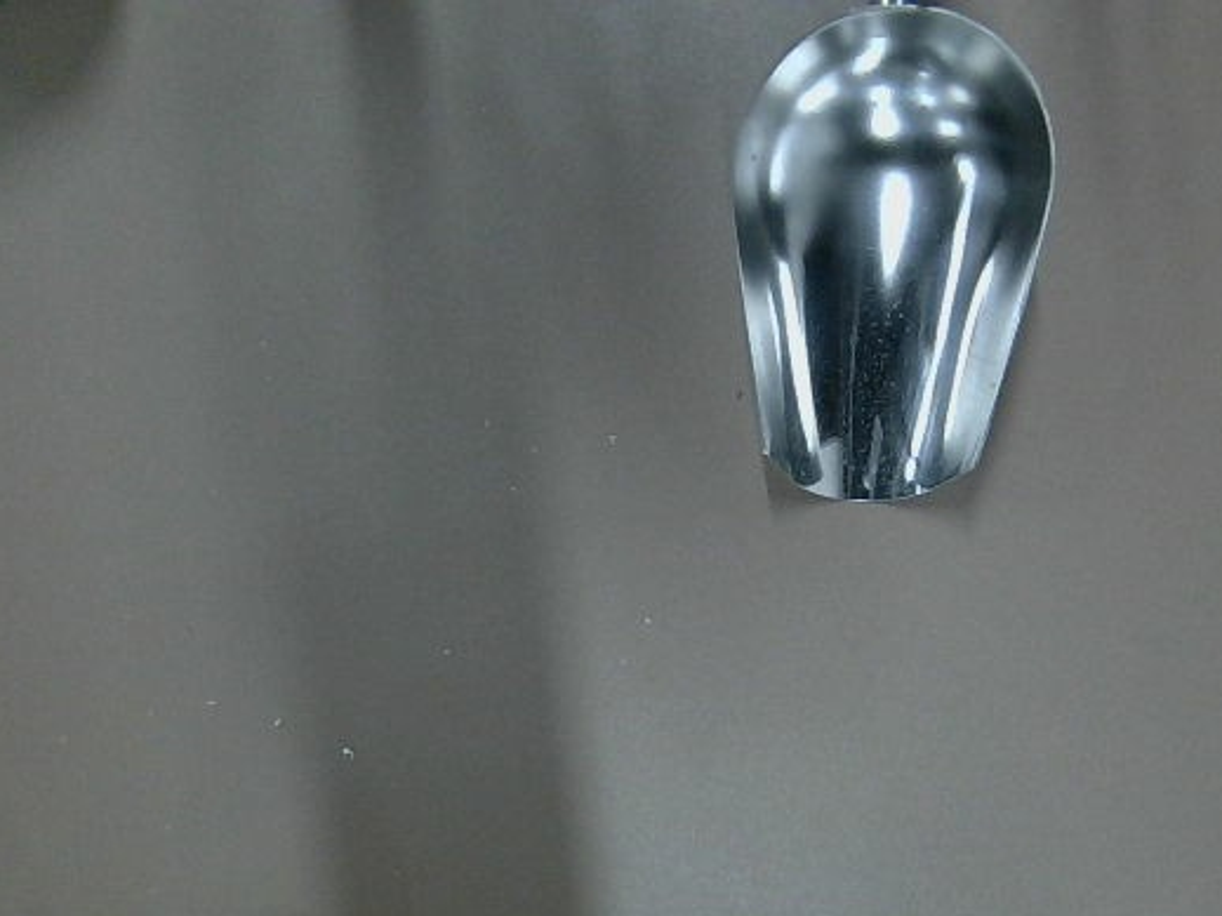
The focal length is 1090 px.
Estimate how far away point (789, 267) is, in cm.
34.8
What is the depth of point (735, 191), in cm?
34.6
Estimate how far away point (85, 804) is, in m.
0.385
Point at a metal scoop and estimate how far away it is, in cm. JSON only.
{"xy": [893, 154], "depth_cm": 33.8}
